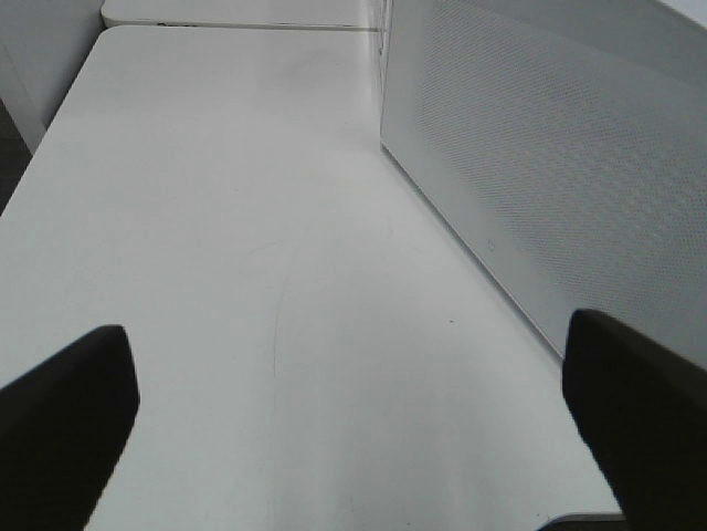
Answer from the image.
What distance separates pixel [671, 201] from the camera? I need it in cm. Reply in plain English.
Its depth is about 26.8 centimetres.
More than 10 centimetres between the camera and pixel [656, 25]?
yep
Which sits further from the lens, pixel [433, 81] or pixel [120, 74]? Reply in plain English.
Pixel [120, 74], it's more distant.
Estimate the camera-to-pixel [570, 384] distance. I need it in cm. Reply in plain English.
Estimated at 12.1 centimetres.
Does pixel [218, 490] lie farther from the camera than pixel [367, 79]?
nope
